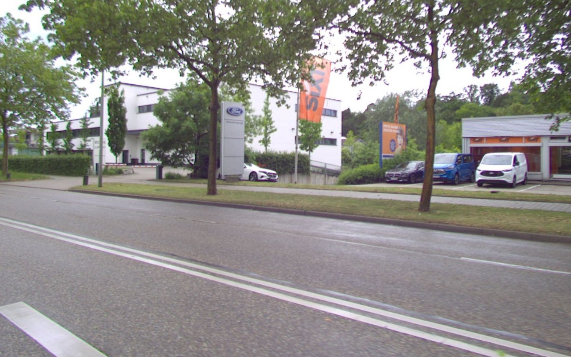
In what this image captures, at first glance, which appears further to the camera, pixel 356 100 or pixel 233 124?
pixel 233 124

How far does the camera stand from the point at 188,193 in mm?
19924

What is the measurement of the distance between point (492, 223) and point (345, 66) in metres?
7.23

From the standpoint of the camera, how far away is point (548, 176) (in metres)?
27.7

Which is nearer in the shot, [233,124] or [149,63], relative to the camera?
[149,63]

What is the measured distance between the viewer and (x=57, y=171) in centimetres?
3767

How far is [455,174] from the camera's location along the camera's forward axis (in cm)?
2588

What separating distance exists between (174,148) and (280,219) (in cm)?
1702

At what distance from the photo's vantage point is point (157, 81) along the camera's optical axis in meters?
19.9

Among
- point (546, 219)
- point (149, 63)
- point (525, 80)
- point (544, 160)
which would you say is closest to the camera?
point (546, 219)

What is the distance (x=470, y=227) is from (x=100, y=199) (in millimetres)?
14837

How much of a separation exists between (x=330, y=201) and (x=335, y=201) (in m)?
0.18

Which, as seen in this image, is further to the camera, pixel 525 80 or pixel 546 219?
pixel 525 80

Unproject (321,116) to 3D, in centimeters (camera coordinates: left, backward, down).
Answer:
(-187, -2212, -311)

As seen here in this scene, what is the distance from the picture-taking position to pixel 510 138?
29.0 m

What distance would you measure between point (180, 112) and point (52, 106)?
13.4m

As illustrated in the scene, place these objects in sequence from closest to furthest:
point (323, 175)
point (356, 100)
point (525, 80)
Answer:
point (356, 100) < point (525, 80) < point (323, 175)

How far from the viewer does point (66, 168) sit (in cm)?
3656

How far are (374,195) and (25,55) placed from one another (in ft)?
90.9

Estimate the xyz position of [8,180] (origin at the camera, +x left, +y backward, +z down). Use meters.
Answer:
(20.21, -31.46, 0.12)

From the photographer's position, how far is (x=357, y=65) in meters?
16.3

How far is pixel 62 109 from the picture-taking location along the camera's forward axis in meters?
35.9

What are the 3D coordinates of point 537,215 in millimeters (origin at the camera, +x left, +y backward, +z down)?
(-6654, -11371, 950)
